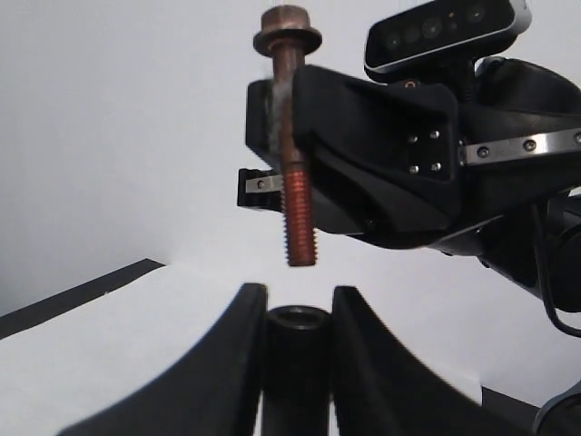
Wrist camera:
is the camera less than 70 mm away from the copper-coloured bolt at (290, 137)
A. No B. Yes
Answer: A
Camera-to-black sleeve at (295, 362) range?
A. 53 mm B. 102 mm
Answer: B
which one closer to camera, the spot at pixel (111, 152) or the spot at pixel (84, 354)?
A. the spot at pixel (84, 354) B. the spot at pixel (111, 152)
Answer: A
